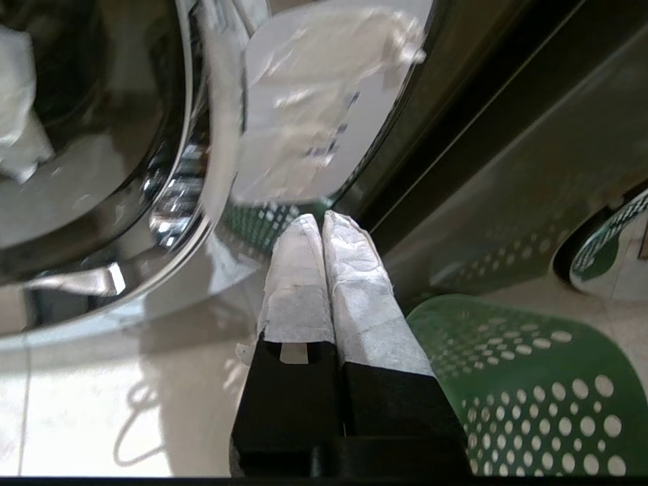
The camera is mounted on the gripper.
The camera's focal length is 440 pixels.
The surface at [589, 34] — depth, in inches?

7.2 in

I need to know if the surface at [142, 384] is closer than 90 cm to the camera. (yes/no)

yes

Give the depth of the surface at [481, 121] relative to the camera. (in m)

0.240 m

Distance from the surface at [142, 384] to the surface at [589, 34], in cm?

64.5 cm

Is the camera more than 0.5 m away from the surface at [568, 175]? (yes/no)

no

